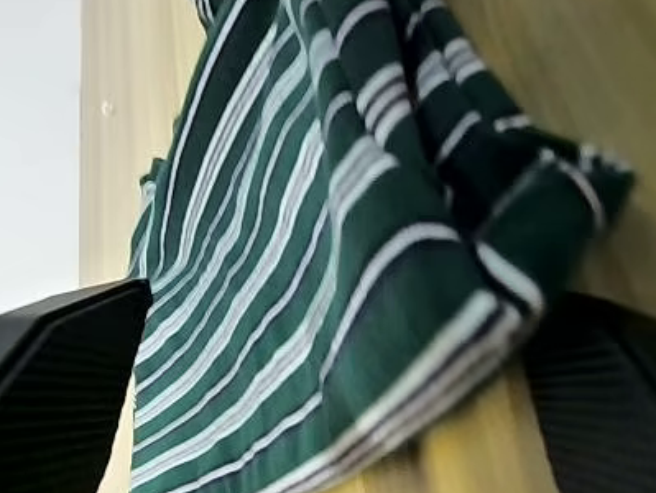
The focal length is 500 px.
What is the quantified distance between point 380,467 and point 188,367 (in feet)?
0.419

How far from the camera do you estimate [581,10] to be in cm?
9.4

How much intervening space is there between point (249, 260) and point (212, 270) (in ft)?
0.123

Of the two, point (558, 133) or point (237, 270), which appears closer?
point (558, 133)

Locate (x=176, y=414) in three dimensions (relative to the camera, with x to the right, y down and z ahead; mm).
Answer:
(-72, 81, 235)

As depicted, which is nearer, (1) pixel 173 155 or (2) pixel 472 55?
(2) pixel 472 55

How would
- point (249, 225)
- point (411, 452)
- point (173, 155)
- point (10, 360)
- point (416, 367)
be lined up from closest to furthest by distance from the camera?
point (10, 360), point (416, 367), point (411, 452), point (249, 225), point (173, 155)

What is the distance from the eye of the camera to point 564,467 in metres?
0.076

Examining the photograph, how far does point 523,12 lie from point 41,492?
119mm

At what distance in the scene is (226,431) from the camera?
0.621 feet

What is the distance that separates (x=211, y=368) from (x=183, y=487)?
2.31 inches

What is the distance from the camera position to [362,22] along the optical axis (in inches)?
4.35

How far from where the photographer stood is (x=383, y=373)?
0.321ft

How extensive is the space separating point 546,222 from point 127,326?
7.2cm

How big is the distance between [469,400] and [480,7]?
0.282 feet

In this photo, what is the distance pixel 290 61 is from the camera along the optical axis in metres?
0.167

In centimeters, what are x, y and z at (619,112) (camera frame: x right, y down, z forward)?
(5.0, -2.3, 8.7)

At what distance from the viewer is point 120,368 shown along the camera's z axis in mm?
82

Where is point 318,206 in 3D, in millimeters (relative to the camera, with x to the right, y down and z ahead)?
(-3, -12, 149)

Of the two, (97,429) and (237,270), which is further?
(237,270)

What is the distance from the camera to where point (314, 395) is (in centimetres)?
14.1

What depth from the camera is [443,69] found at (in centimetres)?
10.5

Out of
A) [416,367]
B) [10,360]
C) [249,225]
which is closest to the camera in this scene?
[10,360]
